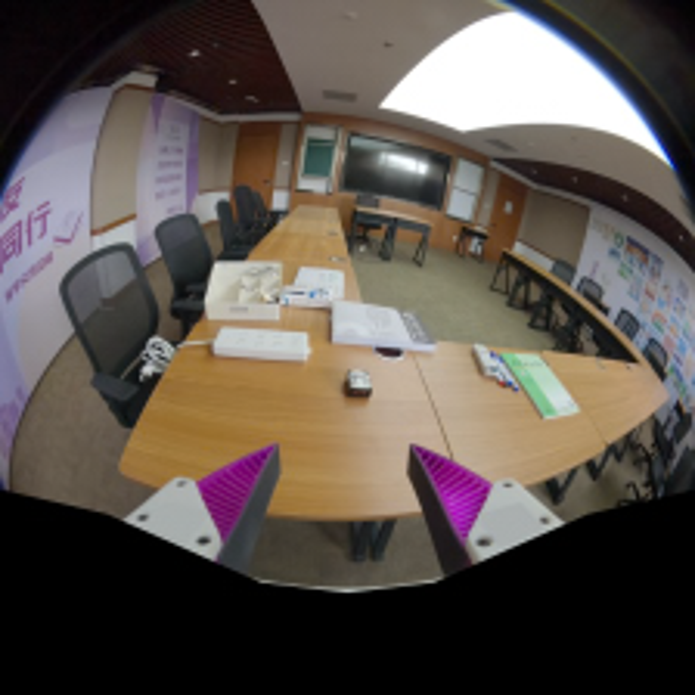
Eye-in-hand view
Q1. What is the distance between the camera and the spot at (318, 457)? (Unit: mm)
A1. I'd say 416 mm.

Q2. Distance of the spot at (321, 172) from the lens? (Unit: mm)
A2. I'd estimate 4673 mm.

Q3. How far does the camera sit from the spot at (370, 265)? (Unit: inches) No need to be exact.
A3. I'd say 149 in.

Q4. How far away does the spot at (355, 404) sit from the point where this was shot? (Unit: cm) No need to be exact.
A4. It's 53 cm away.

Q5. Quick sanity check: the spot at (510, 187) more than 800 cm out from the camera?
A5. no

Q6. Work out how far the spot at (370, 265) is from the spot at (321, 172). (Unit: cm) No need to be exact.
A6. It comes to 268 cm.

